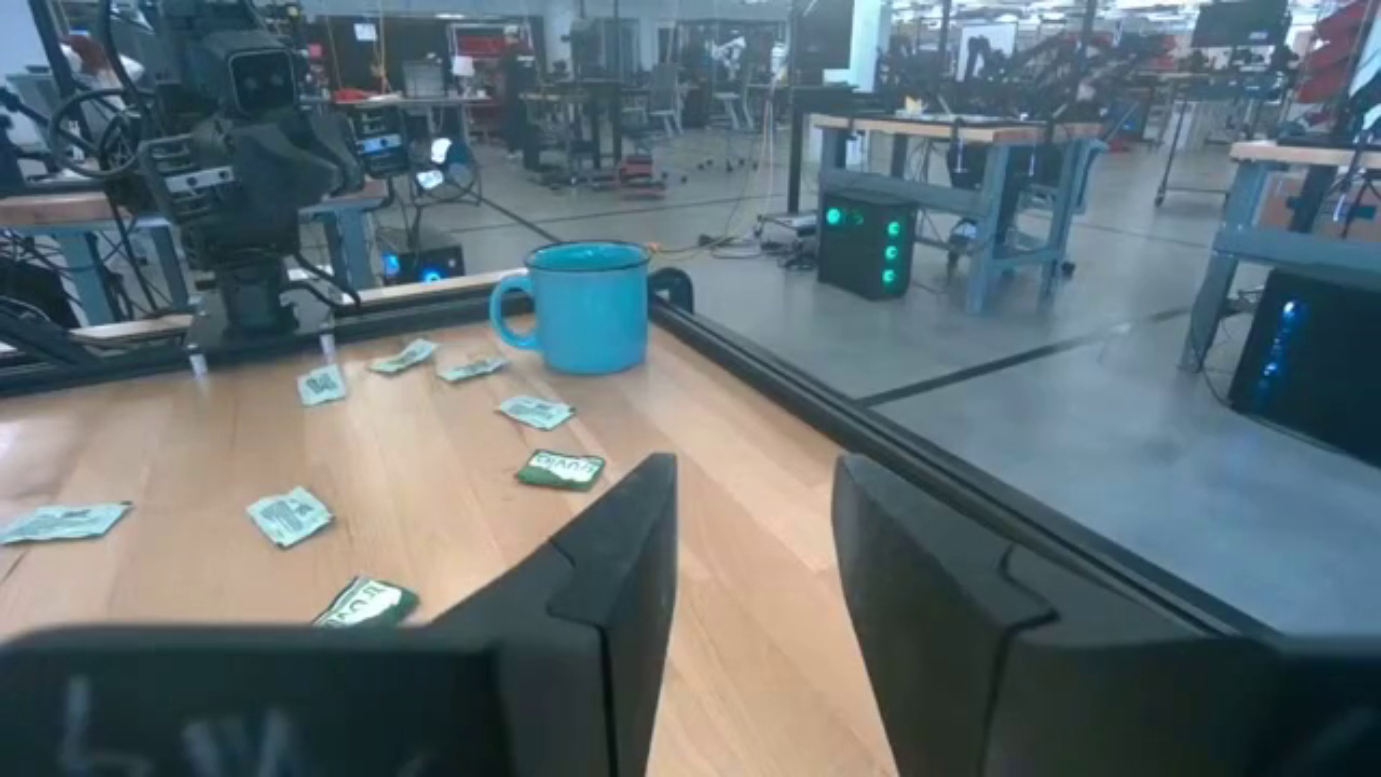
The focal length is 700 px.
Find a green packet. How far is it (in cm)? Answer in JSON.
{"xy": [557, 471], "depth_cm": 46.5}
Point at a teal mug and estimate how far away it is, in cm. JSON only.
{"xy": [583, 281], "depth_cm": 58.5}
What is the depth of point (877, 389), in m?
2.624
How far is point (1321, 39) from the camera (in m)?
3.029
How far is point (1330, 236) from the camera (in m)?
2.441
